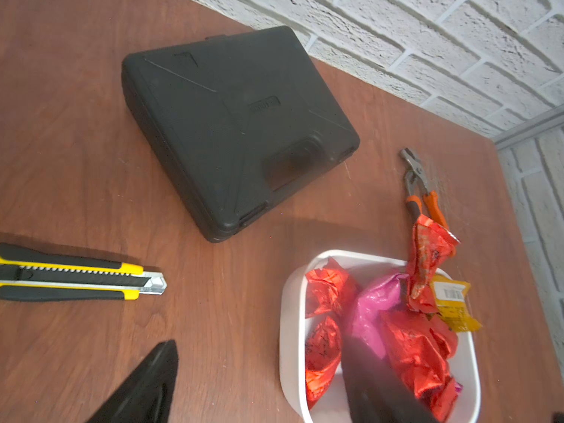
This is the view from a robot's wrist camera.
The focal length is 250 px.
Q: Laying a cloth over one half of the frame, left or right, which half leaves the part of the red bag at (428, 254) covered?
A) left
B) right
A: B
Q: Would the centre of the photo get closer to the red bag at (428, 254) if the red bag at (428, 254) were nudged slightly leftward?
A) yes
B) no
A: A
